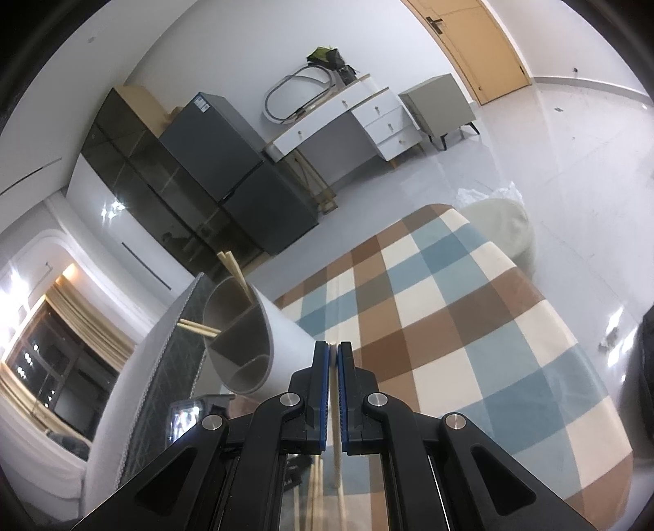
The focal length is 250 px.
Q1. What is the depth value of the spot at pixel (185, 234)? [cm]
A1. 194.0cm.

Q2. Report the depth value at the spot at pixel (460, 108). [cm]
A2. It's roughly 119.5cm from the lens.

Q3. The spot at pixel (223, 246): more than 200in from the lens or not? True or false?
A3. false

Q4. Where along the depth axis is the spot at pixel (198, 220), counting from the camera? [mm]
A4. 1876mm from the camera.

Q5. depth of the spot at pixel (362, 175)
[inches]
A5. Approximately 81.4in.

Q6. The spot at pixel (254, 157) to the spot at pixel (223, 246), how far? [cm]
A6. I get 86.7cm.

